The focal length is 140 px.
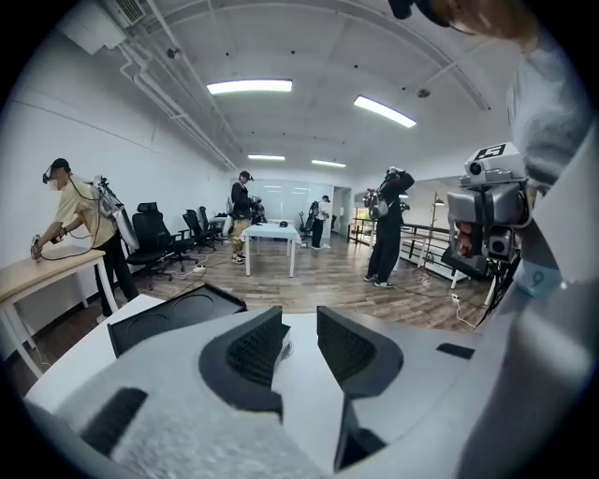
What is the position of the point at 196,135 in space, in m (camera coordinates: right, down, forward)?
(-2.247, -2.228, 2.219)

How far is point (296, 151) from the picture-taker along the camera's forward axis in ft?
16.52

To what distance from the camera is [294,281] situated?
2169mm

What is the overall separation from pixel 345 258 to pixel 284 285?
193.5cm

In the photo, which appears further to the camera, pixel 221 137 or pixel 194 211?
pixel 221 137

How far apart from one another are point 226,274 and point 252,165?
4.51 metres

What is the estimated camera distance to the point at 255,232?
6.637 feet

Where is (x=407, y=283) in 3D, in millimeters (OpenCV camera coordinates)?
(1871, 781, 2072)

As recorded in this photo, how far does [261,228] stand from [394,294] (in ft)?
7.45

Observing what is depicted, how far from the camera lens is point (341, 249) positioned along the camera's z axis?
13.936 ft

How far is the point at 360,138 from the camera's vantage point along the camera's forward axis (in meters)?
3.73

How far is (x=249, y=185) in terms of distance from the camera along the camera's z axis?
5129 mm

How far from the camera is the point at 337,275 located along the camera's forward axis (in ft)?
7.96

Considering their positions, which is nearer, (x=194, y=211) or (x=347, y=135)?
(x=194, y=211)

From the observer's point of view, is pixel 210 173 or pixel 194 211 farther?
pixel 210 173

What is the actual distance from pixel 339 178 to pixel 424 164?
3.28 m

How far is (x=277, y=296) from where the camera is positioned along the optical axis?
1.74 m

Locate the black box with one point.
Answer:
(172, 313)
